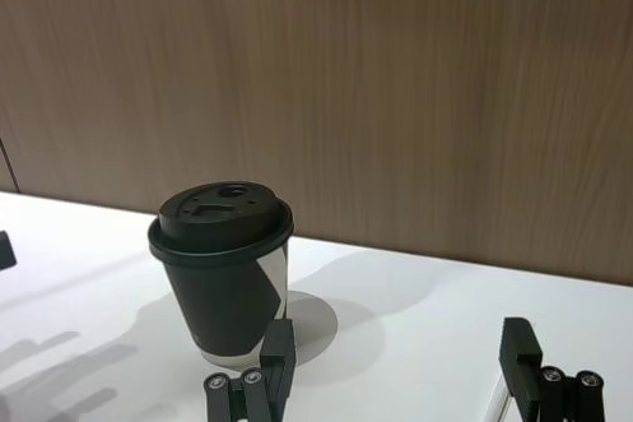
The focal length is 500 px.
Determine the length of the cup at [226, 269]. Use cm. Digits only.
11.9
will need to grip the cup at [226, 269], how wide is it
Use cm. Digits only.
7.3
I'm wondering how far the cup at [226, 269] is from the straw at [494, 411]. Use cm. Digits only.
17.8
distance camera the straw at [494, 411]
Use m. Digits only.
0.298
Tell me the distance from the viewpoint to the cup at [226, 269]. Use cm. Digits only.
28.6
